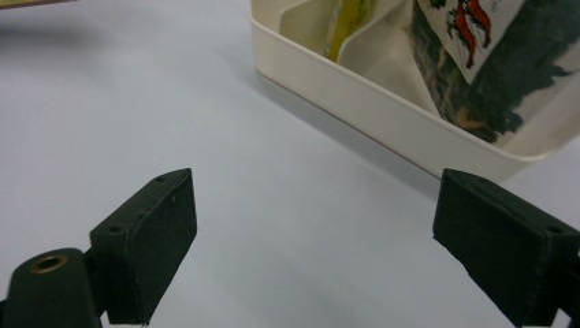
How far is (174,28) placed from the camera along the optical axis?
294 mm

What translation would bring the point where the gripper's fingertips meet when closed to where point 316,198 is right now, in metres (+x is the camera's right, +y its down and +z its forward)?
(0.009, 0.014, 0.079)

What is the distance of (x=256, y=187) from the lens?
190mm

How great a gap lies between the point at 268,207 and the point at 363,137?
0.097 m

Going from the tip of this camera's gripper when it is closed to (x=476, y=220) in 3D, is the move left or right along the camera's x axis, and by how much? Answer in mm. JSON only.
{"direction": "right", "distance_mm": 42}

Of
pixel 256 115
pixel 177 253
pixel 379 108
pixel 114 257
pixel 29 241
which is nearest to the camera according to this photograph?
pixel 114 257

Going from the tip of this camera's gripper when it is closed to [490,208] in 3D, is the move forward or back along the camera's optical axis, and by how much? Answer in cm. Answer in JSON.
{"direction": "back", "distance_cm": 3.7}

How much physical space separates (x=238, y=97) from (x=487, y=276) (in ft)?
0.677

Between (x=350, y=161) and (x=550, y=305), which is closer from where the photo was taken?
(x=550, y=305)

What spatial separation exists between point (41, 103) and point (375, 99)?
0.235 meters

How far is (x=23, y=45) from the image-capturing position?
0.247 meters

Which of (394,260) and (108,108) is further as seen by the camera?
(108,108)

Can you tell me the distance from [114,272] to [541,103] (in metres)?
0.184

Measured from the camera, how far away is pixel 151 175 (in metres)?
0.186

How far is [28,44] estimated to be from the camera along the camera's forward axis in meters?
0.250

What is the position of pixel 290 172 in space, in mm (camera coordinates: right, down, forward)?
(1, 5, 201)

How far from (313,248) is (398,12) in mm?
218

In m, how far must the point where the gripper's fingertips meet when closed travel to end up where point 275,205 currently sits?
0.076

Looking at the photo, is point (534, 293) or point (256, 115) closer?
point (534, 293)

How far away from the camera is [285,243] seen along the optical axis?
0.170 m

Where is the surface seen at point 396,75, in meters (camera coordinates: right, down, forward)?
(0.103, -0.086, 0.284)

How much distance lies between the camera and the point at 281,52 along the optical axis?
22.0 cm

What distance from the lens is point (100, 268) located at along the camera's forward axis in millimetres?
62

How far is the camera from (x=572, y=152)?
0.822 feet

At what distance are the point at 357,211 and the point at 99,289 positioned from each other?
0.153 metres

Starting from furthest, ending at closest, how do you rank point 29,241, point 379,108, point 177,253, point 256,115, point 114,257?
point 256,115, point 379,108, point 29,241, point 177,253, point 114,257

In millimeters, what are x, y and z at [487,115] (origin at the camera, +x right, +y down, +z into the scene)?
(114, -28, 168)
